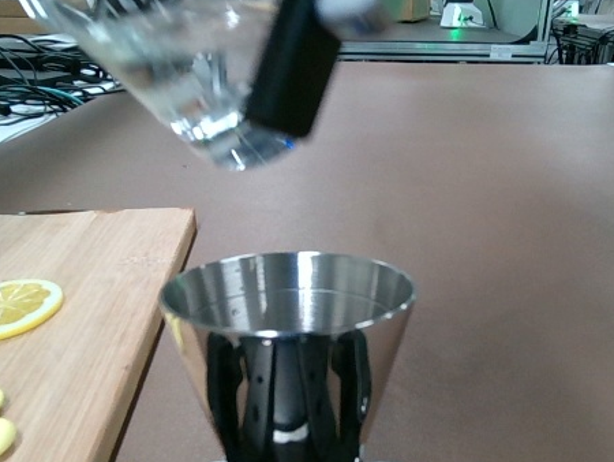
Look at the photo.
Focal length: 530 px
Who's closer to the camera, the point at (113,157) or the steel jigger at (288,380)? the steel jigger at (288,380)
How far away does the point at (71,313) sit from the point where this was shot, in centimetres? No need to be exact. 30 centimetres
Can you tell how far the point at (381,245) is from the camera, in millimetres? 405 millimetres
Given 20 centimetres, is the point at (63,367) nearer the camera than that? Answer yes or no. no
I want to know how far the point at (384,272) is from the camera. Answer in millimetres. 127 millimetres
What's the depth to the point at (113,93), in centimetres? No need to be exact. 100 centimetres
